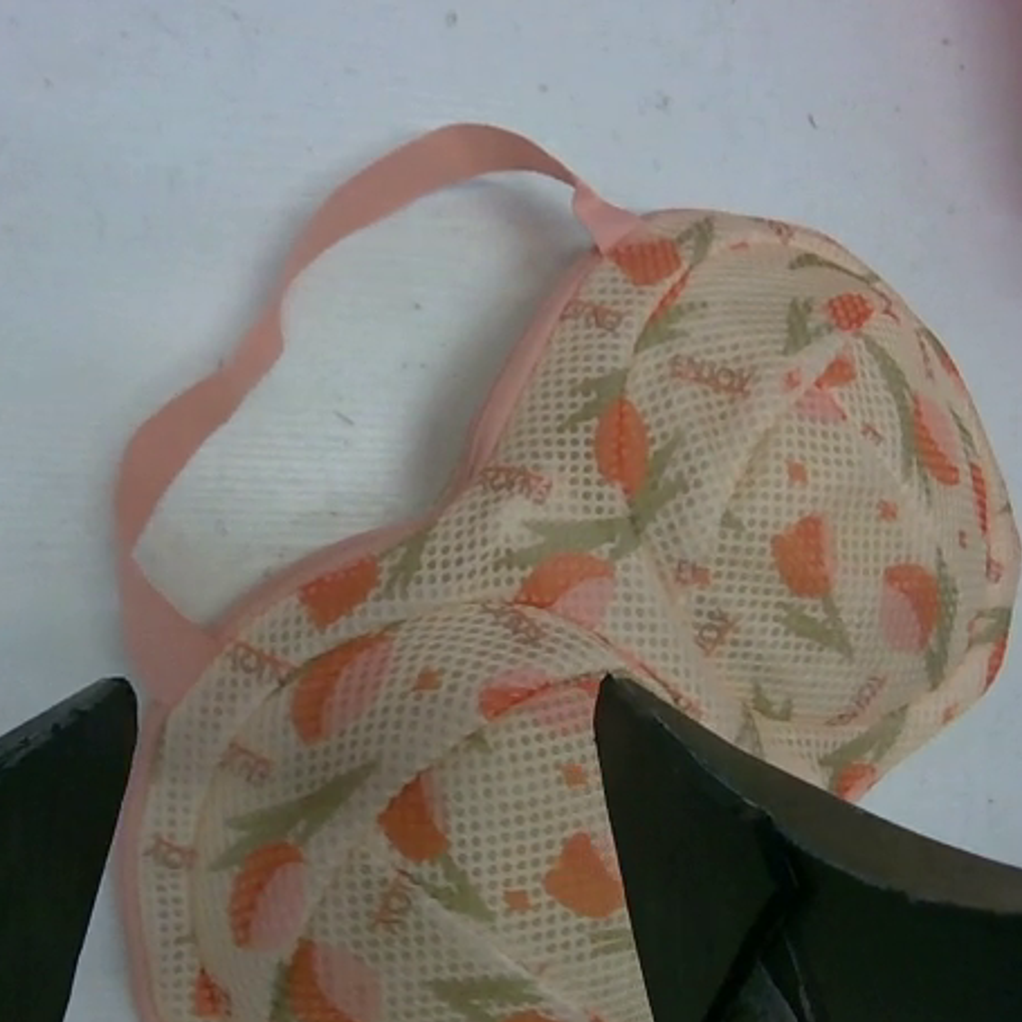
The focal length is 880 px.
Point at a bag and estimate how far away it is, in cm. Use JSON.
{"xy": [728, 495], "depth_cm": 22.2}
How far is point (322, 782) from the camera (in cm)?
20.3
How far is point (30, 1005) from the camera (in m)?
0.104
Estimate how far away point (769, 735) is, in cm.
23.4
